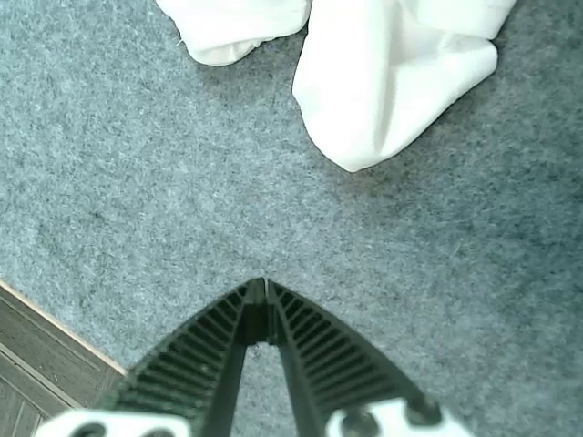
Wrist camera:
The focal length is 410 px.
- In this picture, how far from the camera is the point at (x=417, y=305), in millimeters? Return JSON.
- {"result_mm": 189}
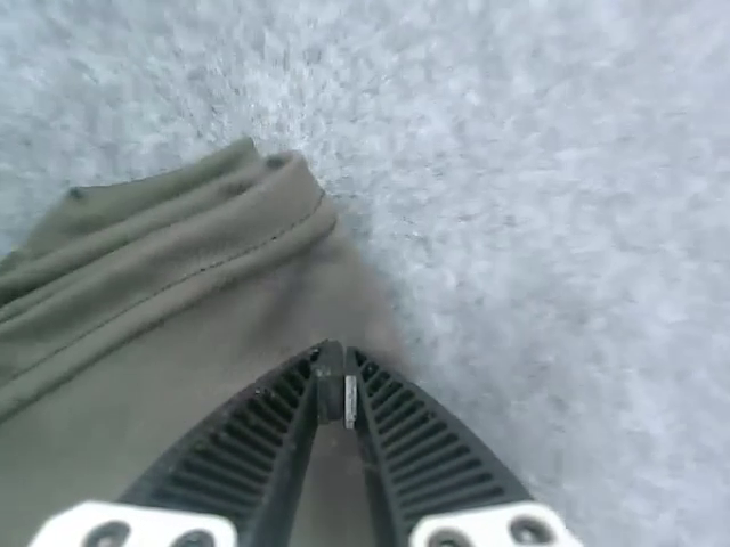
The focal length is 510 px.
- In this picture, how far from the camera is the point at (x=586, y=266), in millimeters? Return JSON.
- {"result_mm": 196}
